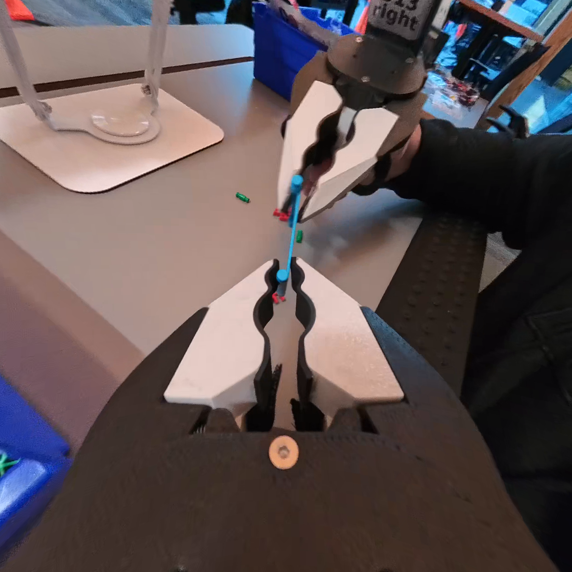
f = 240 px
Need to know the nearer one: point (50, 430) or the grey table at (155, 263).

point (50, 430)

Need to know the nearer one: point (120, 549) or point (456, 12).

point (120, 549)

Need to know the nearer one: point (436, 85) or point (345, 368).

point (345, 368)

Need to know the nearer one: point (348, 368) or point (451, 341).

point (348, 368)

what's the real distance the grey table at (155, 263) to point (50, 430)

13.8 centimetres

